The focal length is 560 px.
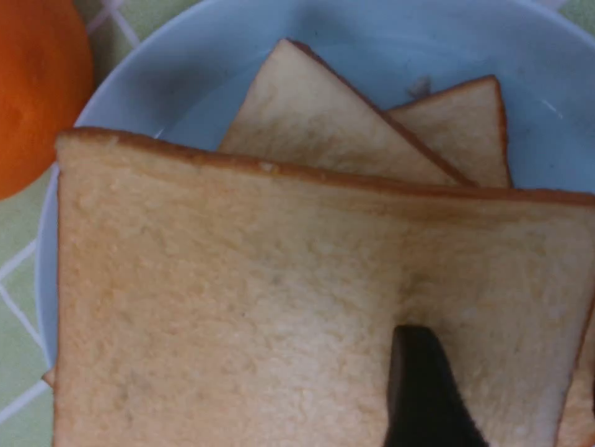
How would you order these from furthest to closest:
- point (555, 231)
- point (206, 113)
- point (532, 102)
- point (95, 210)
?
point (206, 113), point (532, 102), point (95, 210), point (555, 231)

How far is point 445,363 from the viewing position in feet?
0.327

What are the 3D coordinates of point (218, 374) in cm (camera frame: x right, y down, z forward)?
(-1.7, 3.2, 11.9)

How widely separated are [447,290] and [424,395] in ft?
0.067

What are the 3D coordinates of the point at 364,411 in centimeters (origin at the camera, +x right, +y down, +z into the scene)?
(1.3, 3.8, 11.2)

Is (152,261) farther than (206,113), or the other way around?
(206,113)

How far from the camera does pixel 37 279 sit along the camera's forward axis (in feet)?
0.555

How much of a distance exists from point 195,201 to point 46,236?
3.13 inches

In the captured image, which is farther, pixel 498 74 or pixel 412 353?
pixel 498 74

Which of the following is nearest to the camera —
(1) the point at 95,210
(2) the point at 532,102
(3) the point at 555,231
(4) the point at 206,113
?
(3) the point at 555,231

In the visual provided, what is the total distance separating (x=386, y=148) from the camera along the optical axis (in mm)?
116

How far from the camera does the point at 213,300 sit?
0.115 metres

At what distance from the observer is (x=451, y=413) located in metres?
0.087

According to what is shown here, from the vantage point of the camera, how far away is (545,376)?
0.102 meters

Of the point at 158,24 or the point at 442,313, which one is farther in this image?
the point at 158,24

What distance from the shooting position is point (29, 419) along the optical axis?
8.34 inches

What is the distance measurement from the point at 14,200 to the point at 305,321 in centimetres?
13.4

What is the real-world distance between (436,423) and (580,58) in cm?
9.0

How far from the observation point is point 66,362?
5.02 inches

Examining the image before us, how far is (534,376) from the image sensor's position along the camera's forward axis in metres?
0.102

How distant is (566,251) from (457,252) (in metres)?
0.018

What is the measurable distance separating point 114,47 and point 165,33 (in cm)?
3.5

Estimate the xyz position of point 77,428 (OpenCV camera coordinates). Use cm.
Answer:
(-5.1, 4.7, 13.0)
